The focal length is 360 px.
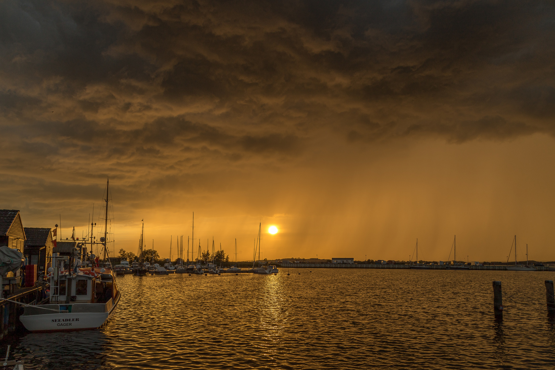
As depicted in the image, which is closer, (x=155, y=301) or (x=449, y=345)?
(x=449, y=345)

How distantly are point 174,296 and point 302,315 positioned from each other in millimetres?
31306

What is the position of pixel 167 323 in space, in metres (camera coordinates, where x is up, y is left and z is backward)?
(-14.60, 11.54, -37.97)

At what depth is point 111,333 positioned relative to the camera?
32.7 metres

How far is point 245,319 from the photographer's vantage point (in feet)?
138

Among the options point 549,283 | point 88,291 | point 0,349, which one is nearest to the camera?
point 0,349

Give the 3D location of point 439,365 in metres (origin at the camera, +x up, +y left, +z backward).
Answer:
(-12.00, -10.77, -23.98)

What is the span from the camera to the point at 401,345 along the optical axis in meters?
29.3

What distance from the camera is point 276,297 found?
67.7 meters

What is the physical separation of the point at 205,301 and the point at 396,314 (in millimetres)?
29928

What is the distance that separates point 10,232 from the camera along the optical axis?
4128 centimetres

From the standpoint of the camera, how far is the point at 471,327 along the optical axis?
37.0 metres

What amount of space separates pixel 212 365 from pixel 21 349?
1456 centimetres

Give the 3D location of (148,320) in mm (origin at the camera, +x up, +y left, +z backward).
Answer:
(-14911, 14196, -39656)

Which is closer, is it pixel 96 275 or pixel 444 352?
pixel 444 352

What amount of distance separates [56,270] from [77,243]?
13.3m

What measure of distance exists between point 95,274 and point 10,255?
26.7ft

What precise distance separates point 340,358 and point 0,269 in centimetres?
2615

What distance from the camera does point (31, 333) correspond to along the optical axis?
31156 millimetres

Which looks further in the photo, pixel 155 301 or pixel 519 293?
pixel 519 293

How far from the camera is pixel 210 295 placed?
6806 centimetres

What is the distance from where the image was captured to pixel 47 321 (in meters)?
29.7

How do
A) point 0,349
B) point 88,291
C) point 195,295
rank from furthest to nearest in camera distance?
1. point 195,295
2. point 88,291
3. point 0,349
